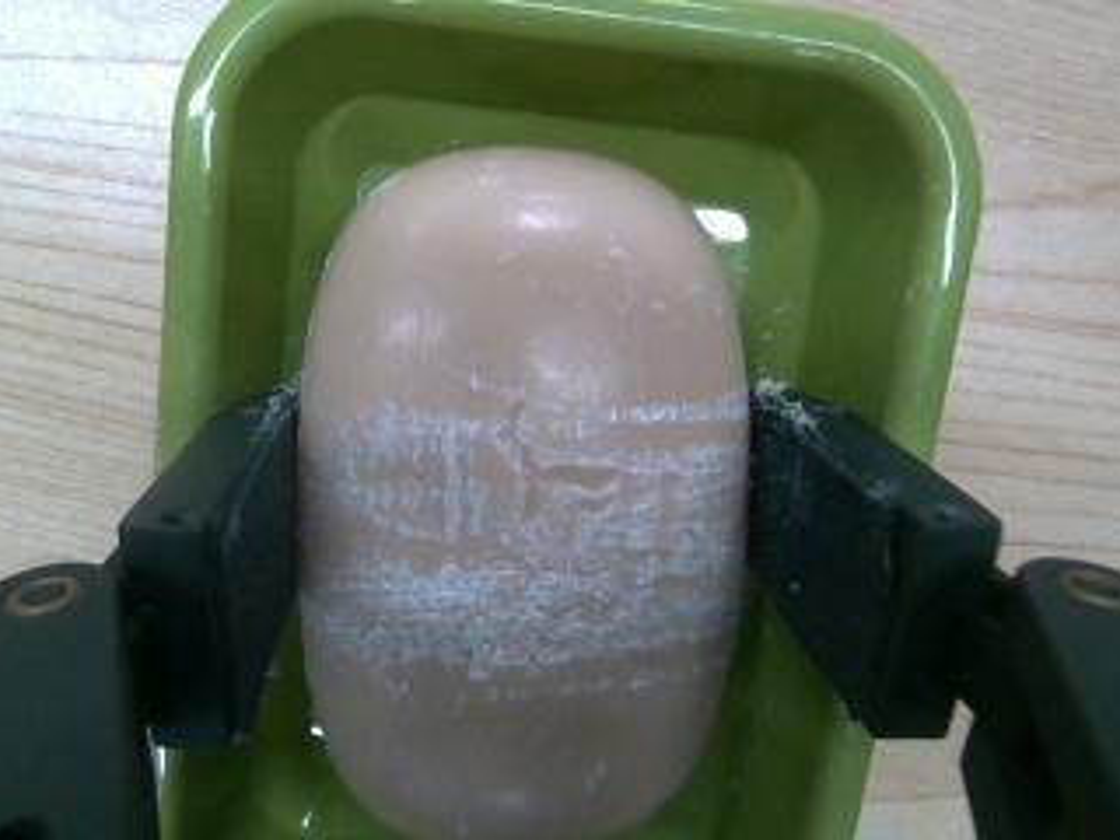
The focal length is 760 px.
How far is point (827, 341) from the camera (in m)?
0.111
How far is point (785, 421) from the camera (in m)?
0.086
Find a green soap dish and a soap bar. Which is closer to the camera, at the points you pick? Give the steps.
Green soap dish: at (778, 110), depth ~ 10.1 cm
Soap bar: at (523, 435), depth ~ 7.7 cm
Compare the depths: 7.7 < 10.1
Closer: soap bar
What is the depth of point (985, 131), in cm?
11.8
